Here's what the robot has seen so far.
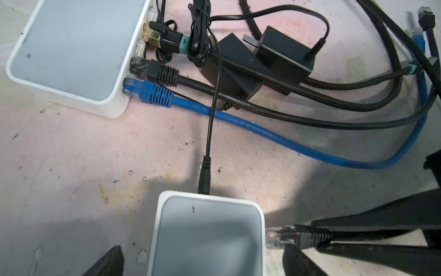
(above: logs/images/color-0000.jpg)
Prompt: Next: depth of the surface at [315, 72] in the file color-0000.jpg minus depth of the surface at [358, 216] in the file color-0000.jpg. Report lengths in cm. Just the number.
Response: 10.1

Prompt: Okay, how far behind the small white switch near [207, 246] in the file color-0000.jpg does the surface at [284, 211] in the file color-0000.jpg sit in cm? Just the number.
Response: 4.7

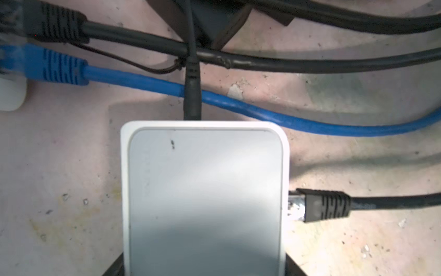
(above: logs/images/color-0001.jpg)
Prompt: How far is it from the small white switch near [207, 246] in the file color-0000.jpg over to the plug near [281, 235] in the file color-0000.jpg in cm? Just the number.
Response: 5.1

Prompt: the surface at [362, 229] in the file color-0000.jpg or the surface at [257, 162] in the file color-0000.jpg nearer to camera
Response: surface at [362, 229] in the file color-0000.jpg

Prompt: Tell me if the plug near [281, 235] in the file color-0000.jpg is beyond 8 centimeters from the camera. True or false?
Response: true

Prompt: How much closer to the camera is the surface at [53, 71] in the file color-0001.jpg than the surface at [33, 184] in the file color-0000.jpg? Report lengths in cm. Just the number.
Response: 2.9

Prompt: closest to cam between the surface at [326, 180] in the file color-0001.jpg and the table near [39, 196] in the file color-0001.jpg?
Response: table near [39, 196] in the file color-0001.jpg

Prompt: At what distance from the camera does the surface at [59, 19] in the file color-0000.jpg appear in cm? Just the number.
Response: 11.4

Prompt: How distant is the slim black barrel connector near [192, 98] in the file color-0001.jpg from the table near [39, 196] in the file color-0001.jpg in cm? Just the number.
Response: 9.6

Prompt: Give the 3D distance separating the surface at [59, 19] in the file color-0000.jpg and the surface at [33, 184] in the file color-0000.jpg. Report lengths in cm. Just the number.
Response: 10.5

